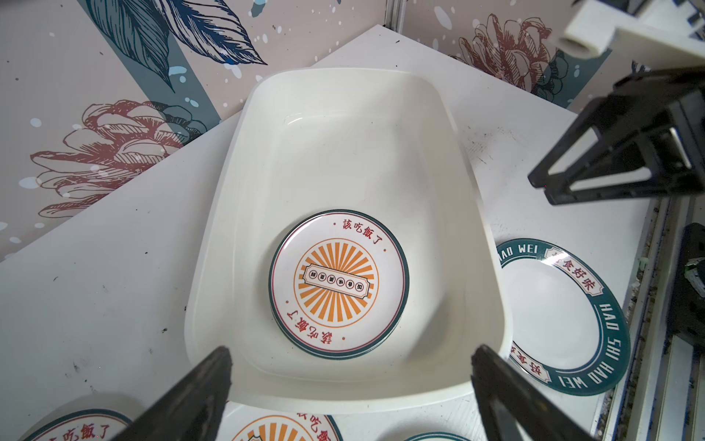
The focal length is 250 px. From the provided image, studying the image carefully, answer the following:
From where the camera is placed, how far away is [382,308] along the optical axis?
0.307m

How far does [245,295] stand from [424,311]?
0.782 feet

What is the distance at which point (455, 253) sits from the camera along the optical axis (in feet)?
1.135

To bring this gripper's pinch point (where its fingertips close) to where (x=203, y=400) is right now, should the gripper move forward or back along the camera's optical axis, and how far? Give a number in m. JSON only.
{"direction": "back", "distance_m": 0.017}

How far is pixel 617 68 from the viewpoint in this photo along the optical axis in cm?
49.4

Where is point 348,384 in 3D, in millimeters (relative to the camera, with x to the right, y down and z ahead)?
(-3, 169, 264)

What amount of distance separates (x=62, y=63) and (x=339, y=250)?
0.423m

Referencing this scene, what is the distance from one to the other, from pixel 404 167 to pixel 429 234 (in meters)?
0.128

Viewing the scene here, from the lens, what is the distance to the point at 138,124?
0.411 m

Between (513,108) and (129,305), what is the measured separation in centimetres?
75.3

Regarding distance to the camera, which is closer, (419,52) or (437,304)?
(437,304)

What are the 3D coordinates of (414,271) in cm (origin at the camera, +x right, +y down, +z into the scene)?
(9.1, 7.5, 35.5)

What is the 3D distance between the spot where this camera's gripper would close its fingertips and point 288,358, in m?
0.246

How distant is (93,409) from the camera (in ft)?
0.863

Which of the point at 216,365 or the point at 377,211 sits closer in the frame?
the point at 216,365

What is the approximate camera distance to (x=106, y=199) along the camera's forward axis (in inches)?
16.12

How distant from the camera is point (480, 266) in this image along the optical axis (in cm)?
28.9

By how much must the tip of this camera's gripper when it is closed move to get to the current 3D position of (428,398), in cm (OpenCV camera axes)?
(6.6, 9.3, 11.4)

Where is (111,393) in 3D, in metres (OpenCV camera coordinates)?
(-0.274, 0.191, 0.284)

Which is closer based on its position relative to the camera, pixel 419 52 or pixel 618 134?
pixel 618 134

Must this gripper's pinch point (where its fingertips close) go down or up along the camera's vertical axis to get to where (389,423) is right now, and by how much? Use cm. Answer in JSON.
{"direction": "down", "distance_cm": 16.4}

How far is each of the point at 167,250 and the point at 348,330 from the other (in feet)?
0.957

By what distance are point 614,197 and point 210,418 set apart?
0.893 feet

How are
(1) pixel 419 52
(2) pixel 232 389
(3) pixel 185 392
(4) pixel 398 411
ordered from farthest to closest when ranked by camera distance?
1. (1) pixel 419 52
2. (4) pixel 398 411
3. (2) pixel 232 389
4. (3) pixel 185 392

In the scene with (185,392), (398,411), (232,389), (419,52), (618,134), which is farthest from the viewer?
(419,52)

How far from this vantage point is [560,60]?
54.2 cm

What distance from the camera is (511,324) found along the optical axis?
239mm
